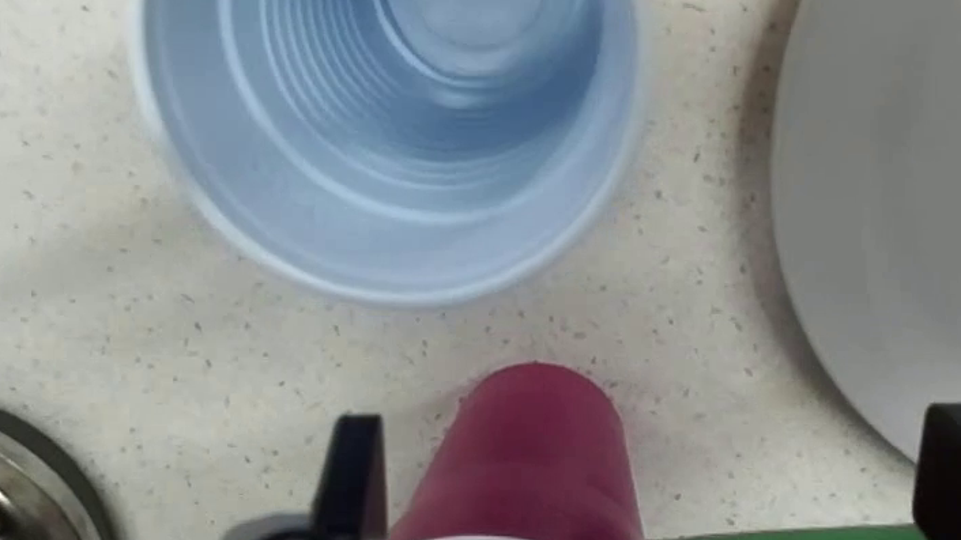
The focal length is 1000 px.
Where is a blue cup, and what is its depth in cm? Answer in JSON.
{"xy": [385, 37], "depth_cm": 26.5}
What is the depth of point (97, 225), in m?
0.333
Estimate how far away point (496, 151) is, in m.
0.246
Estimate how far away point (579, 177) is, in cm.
18.3
